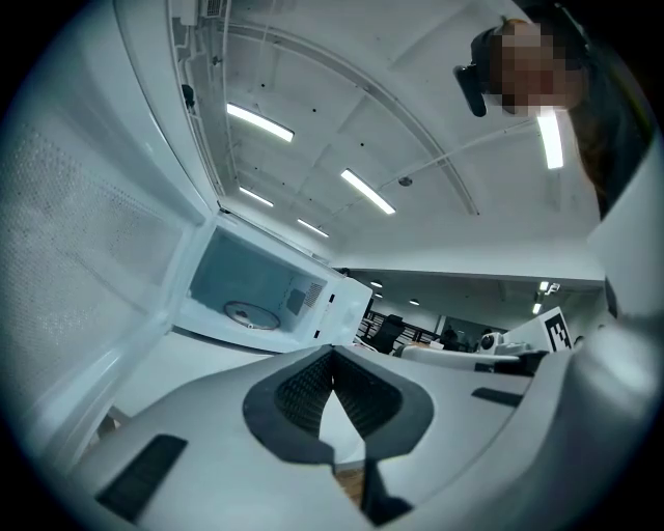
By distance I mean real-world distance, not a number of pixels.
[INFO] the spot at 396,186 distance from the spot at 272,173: 3.30m.
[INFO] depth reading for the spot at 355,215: 4.39m.
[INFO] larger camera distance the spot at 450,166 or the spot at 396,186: The spot at 396,186.
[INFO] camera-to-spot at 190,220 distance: 0.16m.
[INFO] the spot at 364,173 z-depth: 2.94m.
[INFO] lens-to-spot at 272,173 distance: 3.85m.
